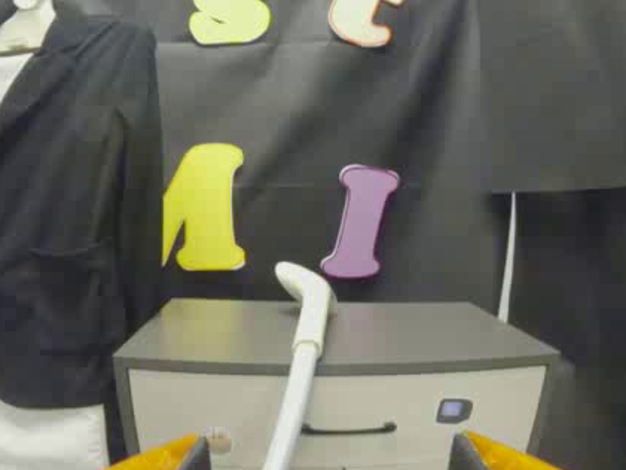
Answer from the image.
The depth at the grey cabinet located at (415, 338) is 64.6 cm.
From where the picture was taken, the surface at (384, 326) is about 70.7 cm away.
Looking through the camera, the dark jacket located at (28, 204) is about 56.1 cm away.
Along the camera's viewing axis, the surface at (458, 155) is 114.2 cm out.
The depth at the surface at (582, 106) is 78.2 cm.
The surface at (568, 448) sits deeper in the scene than the surface at (454, 369), by 31.9 cm.
From where the picture was taken, the surface at (289, 357) is about 55.3 cm away.
Measured from the camera, the surface at (420, 137) is 115.5 cm away.
